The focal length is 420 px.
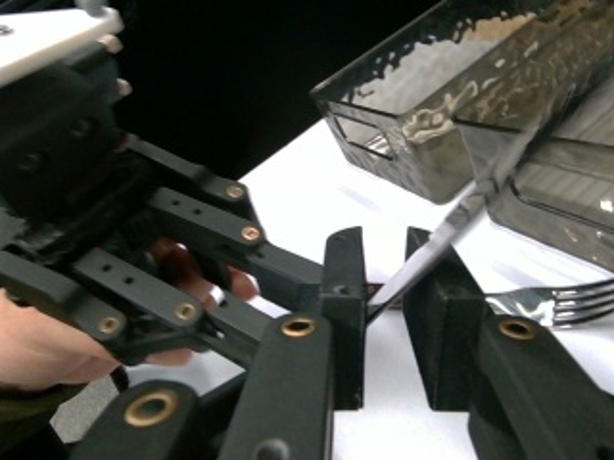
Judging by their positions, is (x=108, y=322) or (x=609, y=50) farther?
(x=609, y=50)

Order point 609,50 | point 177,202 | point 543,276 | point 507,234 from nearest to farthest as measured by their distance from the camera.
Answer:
point 177,202, point 543,276, point 507,234, point 609,50

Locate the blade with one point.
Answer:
(457, 215)

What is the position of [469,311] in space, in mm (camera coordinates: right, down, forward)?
(28, 14, 70)

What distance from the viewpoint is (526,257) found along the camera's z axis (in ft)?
0.73

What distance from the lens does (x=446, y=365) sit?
74 mm

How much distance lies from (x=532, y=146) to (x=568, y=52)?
12.9cm

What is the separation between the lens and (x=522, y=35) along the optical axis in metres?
0.27

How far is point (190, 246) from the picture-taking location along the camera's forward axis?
0.17 meters

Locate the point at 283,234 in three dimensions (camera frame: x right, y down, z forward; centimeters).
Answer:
(-2.1, 0.4, 37.8)

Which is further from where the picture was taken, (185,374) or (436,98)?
(185,374)

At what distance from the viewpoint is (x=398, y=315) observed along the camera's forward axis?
0.794 feet

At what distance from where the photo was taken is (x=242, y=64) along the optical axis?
0.92 meters

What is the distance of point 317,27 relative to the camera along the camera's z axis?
0.96 m

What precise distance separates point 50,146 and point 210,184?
53mm

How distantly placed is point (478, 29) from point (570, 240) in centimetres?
31.2

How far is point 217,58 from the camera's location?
0.89 metres
